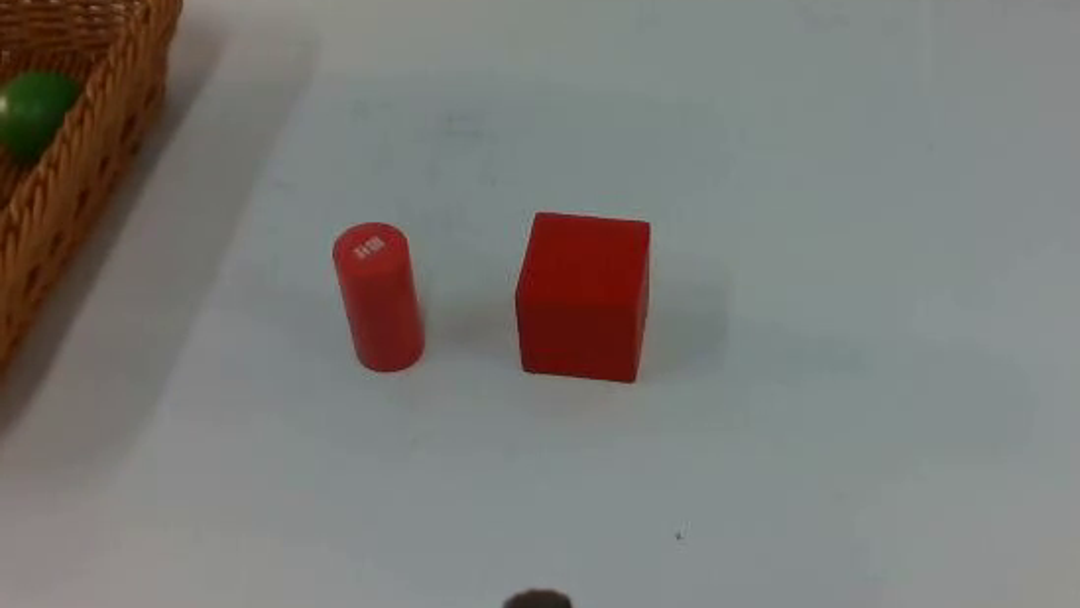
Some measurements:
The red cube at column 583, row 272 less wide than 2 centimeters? No
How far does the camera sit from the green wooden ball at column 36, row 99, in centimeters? 53.3
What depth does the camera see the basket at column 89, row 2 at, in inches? 23.7
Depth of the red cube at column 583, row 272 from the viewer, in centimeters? 46.4
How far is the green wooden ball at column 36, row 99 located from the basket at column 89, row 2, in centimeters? 9.3
